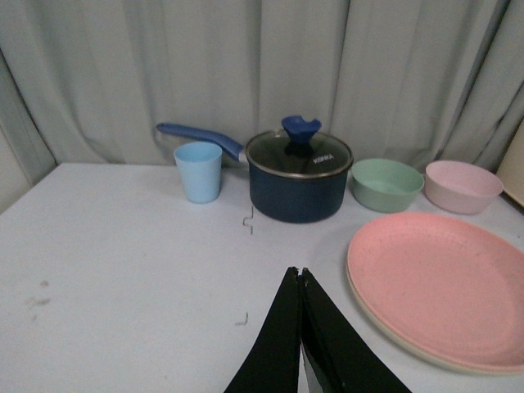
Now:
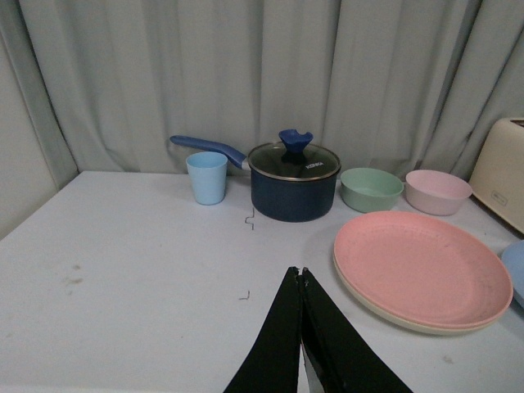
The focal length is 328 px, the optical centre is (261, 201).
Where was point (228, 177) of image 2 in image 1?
[224, 169]
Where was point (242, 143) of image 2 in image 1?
[239, 130]
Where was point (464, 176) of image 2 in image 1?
[491, 166]
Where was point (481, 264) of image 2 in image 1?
[522, 279]
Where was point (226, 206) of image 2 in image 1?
[221, 205]
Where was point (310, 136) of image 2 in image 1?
[318, 124]
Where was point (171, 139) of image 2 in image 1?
[158, 127]
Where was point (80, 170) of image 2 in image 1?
[58, 162]
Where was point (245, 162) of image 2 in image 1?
[242, 154]
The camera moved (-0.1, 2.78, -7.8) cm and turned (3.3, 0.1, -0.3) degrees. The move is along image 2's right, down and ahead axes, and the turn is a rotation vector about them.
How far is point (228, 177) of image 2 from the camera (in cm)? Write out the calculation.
In image 1: (224, 169)
Lens distortion: small
Corrected for the turn = (224, 169) rotated by (-3.3, -0.1, 0.3) degrees = (224, 188)
Shift in y = 188 - 177 = 11 px
Pixels from centre = 188 - 201 = -13 px
Depth = (focal length * move down - pixels from centre * move ahead) / shift = (328 * 2.78 - (-13) * (-7.8)) / 11 = (911.84 - 101.4) / 11 = 810.44 / 11 = 73.7 cm
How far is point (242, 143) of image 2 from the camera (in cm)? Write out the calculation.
In image 1: (239, 130)
Lens distortion: small
Corrected for the turn = (239, 130) rotated by (-3.3, -0.1, 0.3) degrees = (239, 149)
Shift in y = 149 - 143 = 6 px, too small to triangulate
Depth by eye ≈ 67.0 cm
